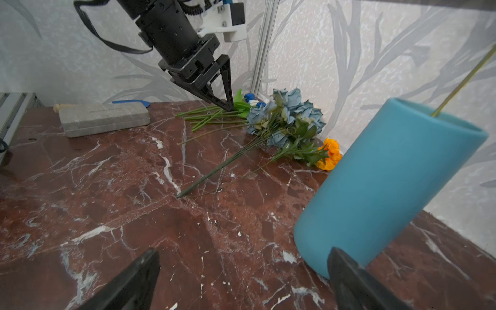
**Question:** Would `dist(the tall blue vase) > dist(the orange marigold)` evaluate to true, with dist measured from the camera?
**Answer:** No

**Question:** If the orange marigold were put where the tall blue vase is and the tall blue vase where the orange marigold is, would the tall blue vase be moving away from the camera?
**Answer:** Yes

